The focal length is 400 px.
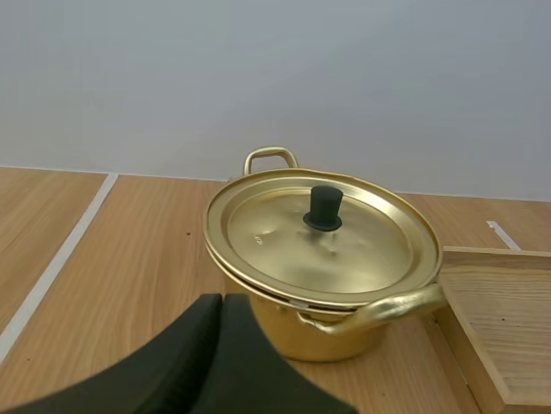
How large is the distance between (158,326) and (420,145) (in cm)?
35.9

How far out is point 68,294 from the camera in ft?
0.999

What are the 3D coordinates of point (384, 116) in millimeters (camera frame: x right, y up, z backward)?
(124, 103, -457)

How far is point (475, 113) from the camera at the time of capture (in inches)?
18.08

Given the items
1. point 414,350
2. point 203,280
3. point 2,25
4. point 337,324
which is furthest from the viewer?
point 2,25

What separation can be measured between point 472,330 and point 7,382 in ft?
1.007

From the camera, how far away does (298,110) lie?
448mm

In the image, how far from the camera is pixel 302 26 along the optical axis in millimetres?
403

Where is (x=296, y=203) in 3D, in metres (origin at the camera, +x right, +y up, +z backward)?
(0.016, 0.003, -0.313)

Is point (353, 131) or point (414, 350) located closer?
point (414, 350)

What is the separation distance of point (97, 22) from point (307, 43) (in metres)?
0.212

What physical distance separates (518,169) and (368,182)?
0.272 metres

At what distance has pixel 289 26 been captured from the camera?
1.319 ft

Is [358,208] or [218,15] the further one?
[218,15]

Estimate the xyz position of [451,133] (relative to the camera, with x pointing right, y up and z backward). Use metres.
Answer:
(0.206, 0.086, -0.471)

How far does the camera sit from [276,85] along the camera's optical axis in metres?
0.433

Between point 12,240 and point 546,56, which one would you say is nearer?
point 12,240

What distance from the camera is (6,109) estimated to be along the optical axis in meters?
0.432

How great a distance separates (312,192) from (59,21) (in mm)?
317

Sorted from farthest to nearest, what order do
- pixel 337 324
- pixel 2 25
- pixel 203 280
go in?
pixel 2 25 > pixel 203 280 > pixel 337 324

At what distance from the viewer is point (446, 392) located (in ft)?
0.861

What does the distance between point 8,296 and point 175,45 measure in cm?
27.8

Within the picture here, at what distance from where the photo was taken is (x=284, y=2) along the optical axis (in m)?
0.390
